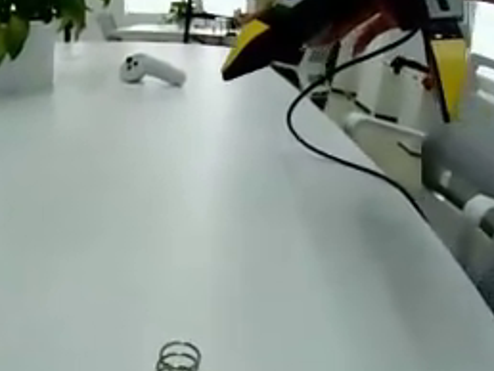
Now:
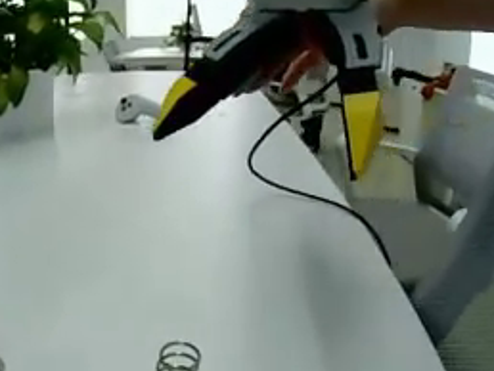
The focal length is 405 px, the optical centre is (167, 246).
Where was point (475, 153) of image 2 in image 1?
[482, 143]
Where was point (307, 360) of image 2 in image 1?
[374, 340]
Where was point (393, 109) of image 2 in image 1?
[395, 97]
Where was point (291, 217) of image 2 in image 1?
[319, 185]
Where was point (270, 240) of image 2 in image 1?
[307, 203]
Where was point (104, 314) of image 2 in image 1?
[122, 278]
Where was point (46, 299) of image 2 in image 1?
[48, 259]
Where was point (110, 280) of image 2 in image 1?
[126, 238]
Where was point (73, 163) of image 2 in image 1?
[75, 118]
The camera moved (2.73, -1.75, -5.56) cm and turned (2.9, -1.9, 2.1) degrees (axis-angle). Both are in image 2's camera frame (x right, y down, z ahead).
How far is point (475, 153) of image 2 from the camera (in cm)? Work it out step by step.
Same point in image 1: (482, 143)
Lens distortion: too large to triangulate
Depth ≈ 85.8 cm
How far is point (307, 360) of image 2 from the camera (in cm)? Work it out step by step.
Same point in image 1: (374, 340)
Lens distortion: too large to triangulate
Depth ≈ 23.4 cm
